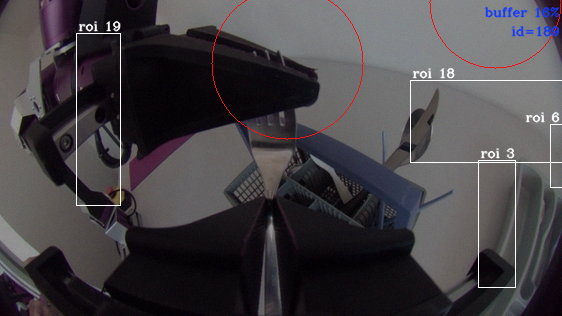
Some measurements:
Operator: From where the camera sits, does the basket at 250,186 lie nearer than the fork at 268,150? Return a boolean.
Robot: False
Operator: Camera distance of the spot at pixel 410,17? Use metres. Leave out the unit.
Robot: 0.380
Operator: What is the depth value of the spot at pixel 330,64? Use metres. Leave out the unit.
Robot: 0.722
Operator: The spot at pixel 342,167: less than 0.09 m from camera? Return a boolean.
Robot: False
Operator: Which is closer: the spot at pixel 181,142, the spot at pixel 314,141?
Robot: spot at pixel 314,141
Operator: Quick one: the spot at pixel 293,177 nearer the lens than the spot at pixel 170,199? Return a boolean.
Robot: True
